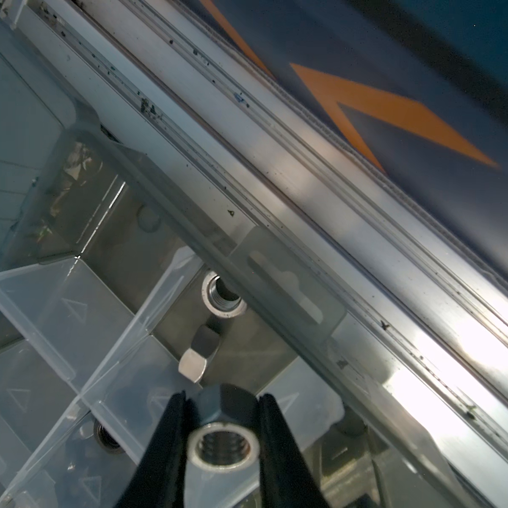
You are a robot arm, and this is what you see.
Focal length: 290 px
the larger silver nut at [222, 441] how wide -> 2 cm
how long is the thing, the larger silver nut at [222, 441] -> 3 cm
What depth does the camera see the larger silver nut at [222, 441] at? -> 9 cm
